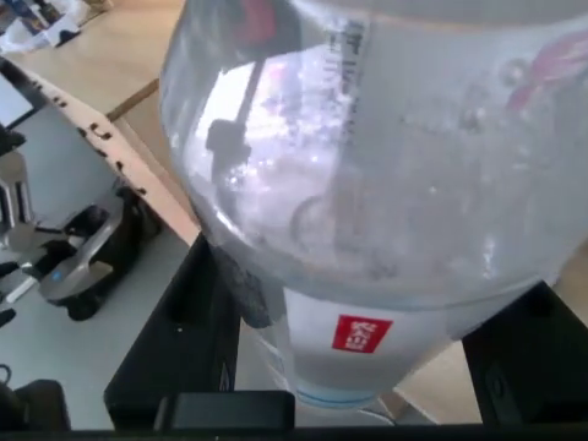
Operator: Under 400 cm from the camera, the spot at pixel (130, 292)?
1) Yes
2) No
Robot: 1)
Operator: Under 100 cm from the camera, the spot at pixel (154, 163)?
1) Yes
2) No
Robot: 1)
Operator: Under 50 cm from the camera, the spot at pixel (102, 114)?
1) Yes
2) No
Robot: 2)
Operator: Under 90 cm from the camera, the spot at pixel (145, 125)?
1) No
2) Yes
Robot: 2)
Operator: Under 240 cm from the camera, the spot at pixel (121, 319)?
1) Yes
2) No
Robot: 1)
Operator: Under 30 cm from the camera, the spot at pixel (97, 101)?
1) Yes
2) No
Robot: 2)
